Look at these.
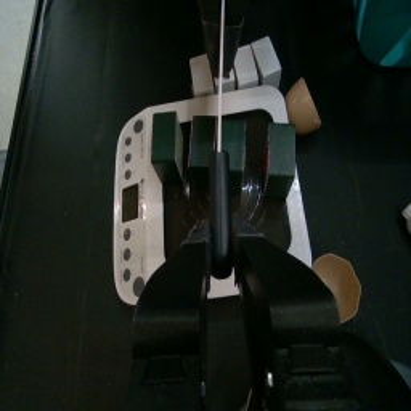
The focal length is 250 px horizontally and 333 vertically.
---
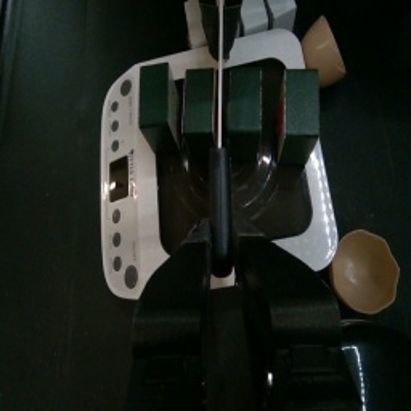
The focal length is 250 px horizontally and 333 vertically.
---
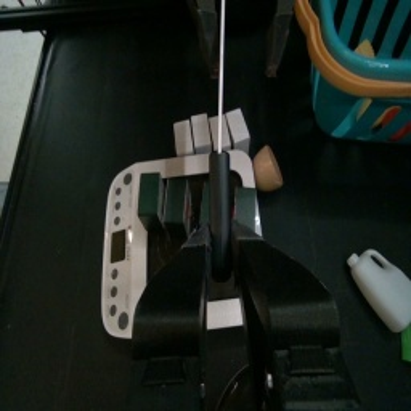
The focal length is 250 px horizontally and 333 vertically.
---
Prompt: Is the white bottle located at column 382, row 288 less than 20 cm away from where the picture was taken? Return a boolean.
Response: false

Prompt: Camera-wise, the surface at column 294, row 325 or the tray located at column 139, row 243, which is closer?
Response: the surface at column 294, row 325

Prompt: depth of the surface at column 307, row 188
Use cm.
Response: 32.9 cm

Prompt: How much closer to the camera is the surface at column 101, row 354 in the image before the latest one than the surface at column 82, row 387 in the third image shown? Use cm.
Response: 5.7 cm

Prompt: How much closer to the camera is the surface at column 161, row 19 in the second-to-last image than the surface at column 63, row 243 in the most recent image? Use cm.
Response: 4.9 cm

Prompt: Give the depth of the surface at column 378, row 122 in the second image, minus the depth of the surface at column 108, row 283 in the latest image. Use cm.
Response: -6.9 cm

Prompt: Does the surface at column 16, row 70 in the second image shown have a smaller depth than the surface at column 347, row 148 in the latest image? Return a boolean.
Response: true

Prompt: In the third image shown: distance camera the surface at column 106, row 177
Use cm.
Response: 35.1 cm

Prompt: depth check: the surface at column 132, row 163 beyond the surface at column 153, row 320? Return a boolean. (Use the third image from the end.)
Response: true

